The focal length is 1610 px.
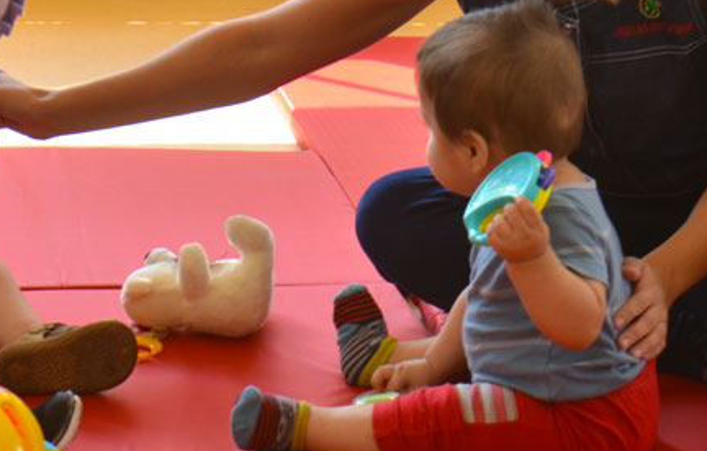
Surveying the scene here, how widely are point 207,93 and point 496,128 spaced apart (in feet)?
2.12

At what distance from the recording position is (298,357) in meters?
2.17

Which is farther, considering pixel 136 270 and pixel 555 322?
pixel 136 270

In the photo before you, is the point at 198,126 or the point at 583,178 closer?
the point at 583,178

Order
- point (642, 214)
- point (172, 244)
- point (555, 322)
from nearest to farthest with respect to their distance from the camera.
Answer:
point (555, 322), point (642, 214), point (172, 244)

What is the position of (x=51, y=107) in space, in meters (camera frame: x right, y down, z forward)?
(-0.42, -0.16, 2.21)

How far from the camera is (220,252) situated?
2494 mm

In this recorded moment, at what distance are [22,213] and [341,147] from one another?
0.65 m

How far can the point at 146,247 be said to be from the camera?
2496 mm

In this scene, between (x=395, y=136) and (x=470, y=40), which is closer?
(x=470, y=40)

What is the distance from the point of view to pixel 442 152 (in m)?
1.81

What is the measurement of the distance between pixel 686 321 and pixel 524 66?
543mm

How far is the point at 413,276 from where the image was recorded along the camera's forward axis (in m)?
2.23

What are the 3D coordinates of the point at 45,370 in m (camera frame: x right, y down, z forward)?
(-0.38, 0.18, 2.00)

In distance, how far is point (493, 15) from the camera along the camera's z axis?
71.4 inches

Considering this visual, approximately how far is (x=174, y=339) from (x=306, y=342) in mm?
182

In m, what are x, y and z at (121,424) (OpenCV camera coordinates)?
(-0.28, 0.24, 1.96)

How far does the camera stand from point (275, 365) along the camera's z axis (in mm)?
2139

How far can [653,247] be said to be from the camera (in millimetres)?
2140

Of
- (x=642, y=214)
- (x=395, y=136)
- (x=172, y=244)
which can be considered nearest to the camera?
(x=642, y=214)

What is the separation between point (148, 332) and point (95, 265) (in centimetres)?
25

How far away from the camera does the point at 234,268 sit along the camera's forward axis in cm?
221

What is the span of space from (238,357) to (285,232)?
46 cm
